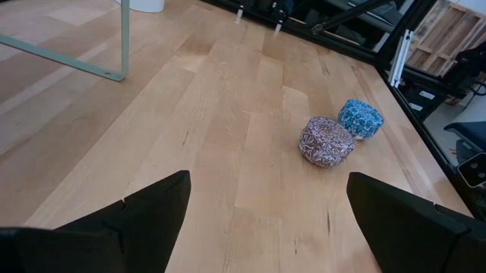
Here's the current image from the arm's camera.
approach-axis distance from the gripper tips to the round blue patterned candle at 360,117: 10 inches
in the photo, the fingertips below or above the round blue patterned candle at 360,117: below
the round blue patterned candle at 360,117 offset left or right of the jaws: right by 6 inches
